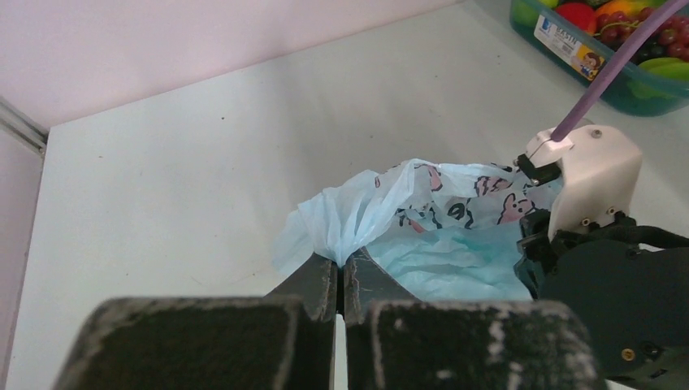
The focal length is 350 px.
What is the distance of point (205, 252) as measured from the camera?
0.465 m

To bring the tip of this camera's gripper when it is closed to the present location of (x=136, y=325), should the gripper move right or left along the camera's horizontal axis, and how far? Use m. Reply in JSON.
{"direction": "left", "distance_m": 0.018}

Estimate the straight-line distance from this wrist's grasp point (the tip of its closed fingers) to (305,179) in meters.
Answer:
0.364

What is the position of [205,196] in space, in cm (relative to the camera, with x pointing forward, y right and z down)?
(51.0, -20.7, 0.1)

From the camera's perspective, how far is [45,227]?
1.679 ft

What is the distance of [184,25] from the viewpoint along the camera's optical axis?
55.7cm

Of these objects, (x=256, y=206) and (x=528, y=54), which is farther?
(x=528, y=54)

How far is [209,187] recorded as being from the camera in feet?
1.696

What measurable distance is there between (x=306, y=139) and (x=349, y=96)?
0.109 metres

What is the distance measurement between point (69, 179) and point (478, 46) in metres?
0.717

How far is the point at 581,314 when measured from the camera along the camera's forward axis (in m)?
0.145

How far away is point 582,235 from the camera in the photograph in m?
0.228

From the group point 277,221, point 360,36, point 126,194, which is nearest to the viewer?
point 277,221

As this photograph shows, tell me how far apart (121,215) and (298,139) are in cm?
28.3

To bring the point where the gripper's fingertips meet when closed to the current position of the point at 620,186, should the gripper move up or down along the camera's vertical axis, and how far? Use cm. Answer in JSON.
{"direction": "up", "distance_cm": 2.5}

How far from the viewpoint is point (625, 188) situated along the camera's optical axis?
0.219m

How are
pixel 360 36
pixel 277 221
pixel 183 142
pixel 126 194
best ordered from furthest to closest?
pixel 360 36 → pixel 183 142 → pixel 126 194 → pixel 277 221

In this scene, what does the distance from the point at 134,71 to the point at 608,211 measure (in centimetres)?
68.5

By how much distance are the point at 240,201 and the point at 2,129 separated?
442 mm

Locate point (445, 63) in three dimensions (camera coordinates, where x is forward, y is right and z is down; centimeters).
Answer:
(59.5, 16.9, -22.5)

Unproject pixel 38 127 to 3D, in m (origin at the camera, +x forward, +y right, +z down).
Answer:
(0.616, -0.549, -0.122)

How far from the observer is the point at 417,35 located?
2.099 feet

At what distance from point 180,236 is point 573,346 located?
20.27 inches

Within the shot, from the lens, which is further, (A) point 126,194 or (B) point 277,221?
(A) point 126,194

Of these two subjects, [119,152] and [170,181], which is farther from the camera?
[119,152]

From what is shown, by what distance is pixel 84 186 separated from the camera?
54.4 cm

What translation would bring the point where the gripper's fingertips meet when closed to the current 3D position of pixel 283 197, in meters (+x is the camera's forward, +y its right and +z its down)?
(0.346, -0.089, -0.017)
